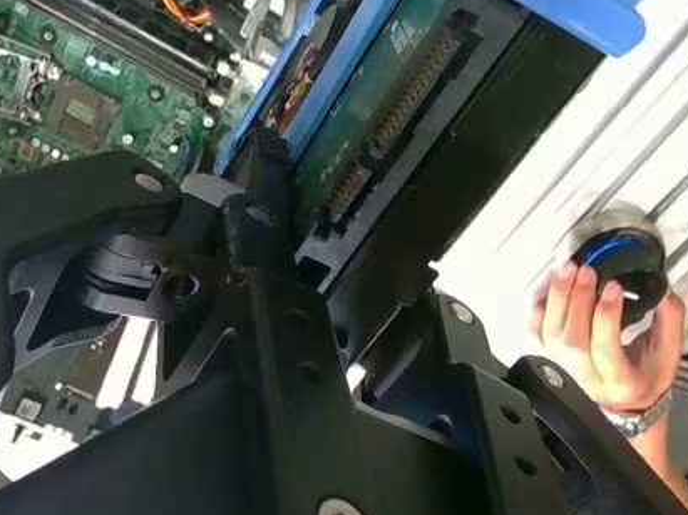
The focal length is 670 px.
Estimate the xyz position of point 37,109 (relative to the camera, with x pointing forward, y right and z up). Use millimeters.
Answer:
(423, -204, 99)

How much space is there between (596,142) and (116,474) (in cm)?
46.1

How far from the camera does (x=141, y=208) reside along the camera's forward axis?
0.103 metres

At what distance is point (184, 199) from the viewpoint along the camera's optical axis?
11.7cm

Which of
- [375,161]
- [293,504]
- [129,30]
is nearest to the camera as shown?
[293,504]

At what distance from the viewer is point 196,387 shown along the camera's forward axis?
0.080 metres

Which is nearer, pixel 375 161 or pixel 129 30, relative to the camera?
pixel 375 161

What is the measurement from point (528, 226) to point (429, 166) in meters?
0.405

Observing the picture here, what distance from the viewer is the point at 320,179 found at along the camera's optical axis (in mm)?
132

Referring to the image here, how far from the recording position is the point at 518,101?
11.3cm

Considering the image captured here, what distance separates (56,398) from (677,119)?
445 mm

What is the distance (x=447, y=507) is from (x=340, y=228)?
61mm

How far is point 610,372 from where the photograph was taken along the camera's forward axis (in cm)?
48.6

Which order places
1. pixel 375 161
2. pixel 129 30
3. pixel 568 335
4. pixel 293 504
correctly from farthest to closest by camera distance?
1. pixel 568 335
2. pixel 129 30
3. pixel 375 161
4. pixel 293 504

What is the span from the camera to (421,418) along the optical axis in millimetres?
115

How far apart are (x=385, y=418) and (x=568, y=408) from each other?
3.9 cm

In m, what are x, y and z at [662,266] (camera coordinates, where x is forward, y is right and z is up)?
(0.483, 0.220, -0.006)

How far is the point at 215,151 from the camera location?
0.443 meters

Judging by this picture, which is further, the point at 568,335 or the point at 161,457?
the point at 568,335

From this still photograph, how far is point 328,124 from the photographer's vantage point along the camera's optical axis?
14.0cm

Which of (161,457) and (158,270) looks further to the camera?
(158,270)

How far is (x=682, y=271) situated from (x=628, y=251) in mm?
82

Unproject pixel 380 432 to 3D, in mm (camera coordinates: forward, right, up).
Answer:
(88, 5, -23)
